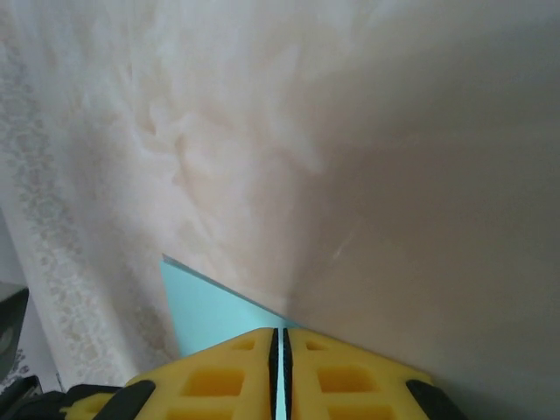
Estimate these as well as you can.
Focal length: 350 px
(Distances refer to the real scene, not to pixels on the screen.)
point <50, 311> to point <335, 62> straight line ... 533 mm
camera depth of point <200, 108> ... 94 mm
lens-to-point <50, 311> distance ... 458 mm
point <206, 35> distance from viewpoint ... 84 mm
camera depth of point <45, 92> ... 193 mm
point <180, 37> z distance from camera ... 91 mm
